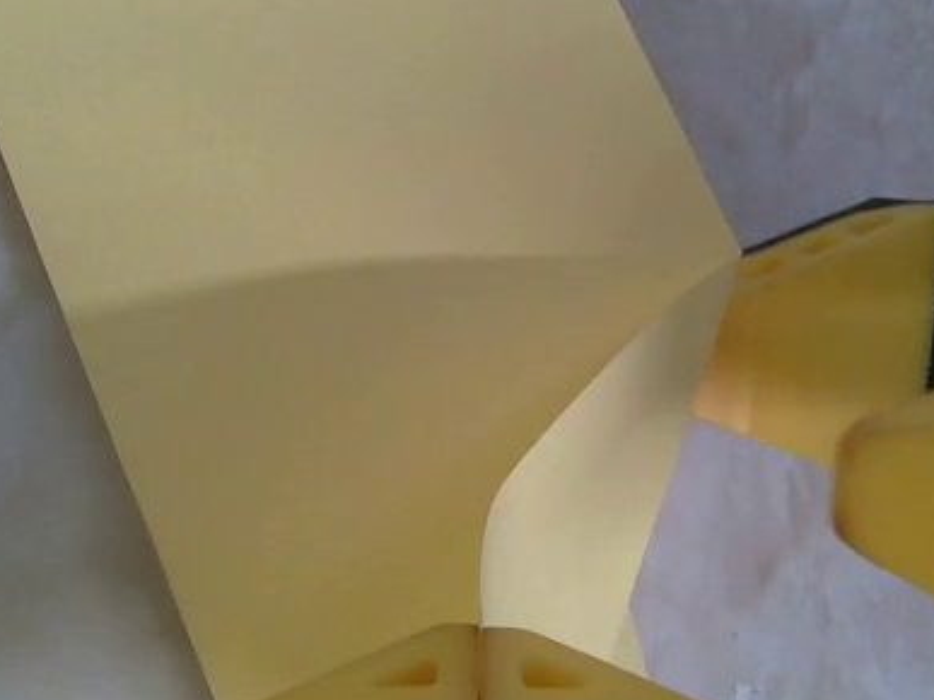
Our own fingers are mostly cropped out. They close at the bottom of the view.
1. Would the gripper have to move left or right to meet the paper @ (x=298, y=179)? Format: JSON
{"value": "left"}
2. From the fingertips, how far forward (along the gripper axis) is the paper @ (x=298, y=179)? Measure in centimeters. Format: JSON
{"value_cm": 8}
